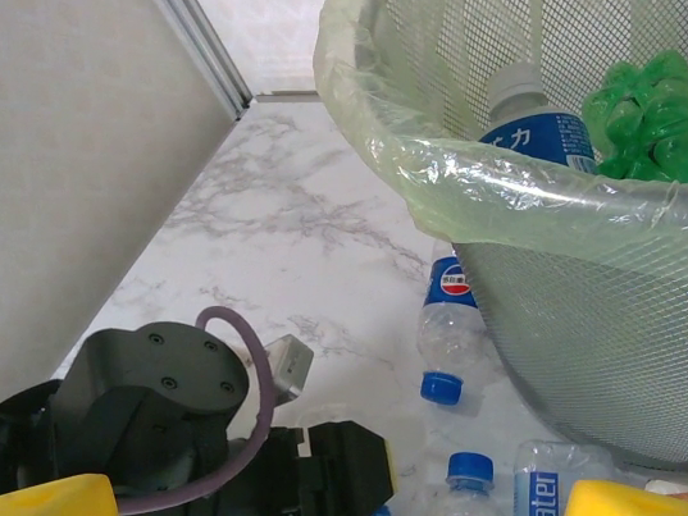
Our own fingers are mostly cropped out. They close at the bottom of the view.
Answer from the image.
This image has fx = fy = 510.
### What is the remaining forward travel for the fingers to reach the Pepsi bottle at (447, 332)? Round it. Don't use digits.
Twenty-eight centimetres

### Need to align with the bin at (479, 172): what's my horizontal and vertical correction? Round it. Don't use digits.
Four centimetres to the right / five centimetres up

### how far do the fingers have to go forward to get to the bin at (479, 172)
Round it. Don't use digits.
Seven centimetres

